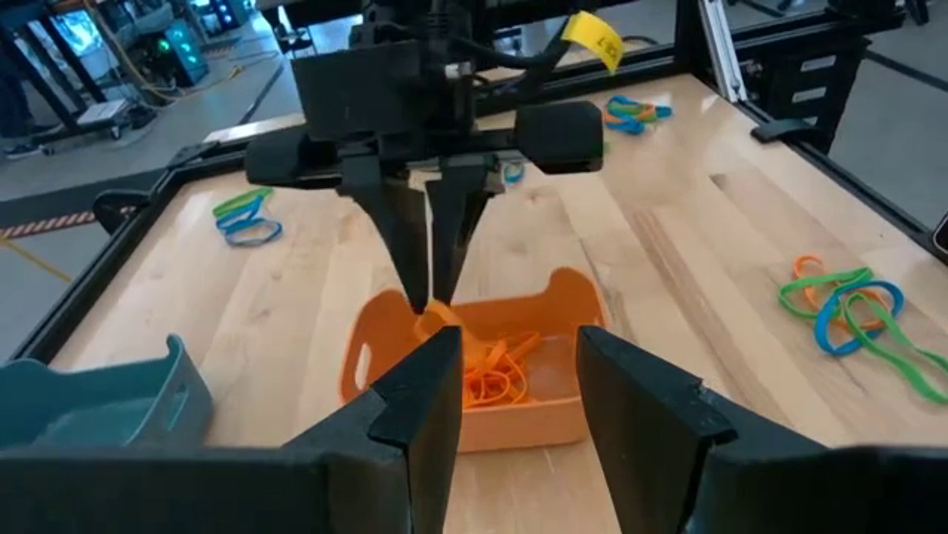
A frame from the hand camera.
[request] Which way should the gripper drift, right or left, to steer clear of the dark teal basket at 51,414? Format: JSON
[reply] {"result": "right"}
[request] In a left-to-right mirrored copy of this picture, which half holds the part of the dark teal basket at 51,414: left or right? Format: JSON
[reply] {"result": "right"}
